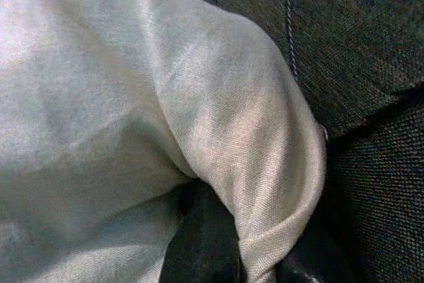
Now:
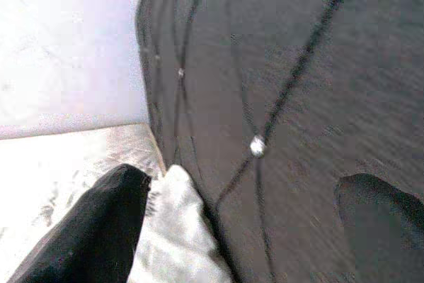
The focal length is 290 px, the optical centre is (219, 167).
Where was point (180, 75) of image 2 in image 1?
out of view
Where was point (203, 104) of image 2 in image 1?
out of view
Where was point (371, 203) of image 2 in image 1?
on the gripper
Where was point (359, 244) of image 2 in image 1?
on the gripper
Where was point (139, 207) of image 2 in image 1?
on the gripper
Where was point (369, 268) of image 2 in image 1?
on the gripper
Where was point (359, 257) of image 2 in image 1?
on the gripper
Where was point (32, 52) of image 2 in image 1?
out of view
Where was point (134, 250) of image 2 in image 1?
on the gripper
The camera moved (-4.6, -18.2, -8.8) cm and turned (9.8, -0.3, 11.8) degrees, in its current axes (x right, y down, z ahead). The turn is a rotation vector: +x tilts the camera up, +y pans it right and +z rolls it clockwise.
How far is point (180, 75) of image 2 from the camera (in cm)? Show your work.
Same point in image 1: out of view, so can't triangulate
Depth by eye ~ 51.8 cm
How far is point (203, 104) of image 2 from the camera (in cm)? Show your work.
Same point in image 1: out of view, so can't triangulate
Depth by eye ~ 40.9 cm
